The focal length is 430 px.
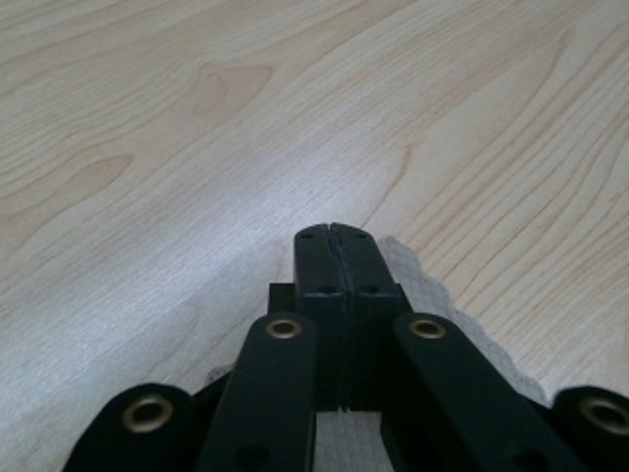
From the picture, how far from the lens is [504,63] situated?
0.195m

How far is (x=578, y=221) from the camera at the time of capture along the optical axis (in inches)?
6.48

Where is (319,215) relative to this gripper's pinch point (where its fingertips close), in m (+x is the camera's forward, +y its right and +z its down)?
(0.034, -0.001, -0.015)

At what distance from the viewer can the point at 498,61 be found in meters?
0.195

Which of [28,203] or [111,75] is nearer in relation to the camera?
[28,203]

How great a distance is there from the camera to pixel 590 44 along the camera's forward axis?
0.210 meters

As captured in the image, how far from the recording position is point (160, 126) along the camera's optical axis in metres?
0.153

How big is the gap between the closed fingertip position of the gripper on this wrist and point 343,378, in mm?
36

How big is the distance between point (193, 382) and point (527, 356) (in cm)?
10.4

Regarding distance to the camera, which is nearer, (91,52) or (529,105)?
(91,52)

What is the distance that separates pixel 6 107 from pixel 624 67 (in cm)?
26.3

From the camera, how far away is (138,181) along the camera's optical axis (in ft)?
0.467

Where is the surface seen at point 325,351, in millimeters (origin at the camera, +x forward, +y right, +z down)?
(82, 2, 22)

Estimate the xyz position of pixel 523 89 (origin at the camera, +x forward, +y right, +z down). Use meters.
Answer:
(0.190, 0.090, -0.063)

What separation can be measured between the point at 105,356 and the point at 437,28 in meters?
0.191

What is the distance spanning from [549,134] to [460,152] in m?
0.042

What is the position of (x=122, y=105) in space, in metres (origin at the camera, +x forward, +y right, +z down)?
(0.154, -0.071, -0.049)

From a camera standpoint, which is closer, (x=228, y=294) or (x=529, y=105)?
(x=228, y=294)

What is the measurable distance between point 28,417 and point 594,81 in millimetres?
251

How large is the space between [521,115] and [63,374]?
193 mm

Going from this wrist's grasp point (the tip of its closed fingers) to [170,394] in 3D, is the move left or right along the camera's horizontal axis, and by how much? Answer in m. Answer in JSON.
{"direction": "left", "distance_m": 0.023}

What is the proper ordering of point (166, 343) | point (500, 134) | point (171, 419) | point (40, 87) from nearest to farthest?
1. point (171, 419)
2. point (166, 343)
3. point (40, 87)
4. point (500, 134)

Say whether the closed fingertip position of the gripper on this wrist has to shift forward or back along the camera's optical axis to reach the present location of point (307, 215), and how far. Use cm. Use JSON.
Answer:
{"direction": "forward", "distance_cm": 3.4}

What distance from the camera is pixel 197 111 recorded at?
0.158 meters

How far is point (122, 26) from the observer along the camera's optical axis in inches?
6.69

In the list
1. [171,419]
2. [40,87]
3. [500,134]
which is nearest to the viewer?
[171,419]

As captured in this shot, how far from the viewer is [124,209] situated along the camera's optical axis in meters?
0.137
